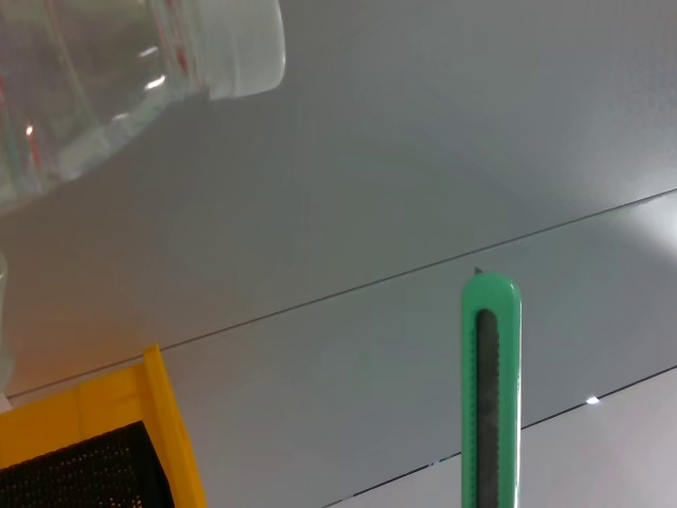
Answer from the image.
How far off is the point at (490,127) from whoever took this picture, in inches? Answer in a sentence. The camera is separated from the point at (490,127) by 20.2 inches.
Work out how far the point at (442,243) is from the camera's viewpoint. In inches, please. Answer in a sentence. The camera's distance to the point at (442,243) comes out to 23.2 inches.
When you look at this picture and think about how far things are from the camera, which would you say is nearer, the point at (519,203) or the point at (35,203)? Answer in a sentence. Of the two, the point at (519,203) and the point at (35,203), the one nearest the camera is the point at (35,203).
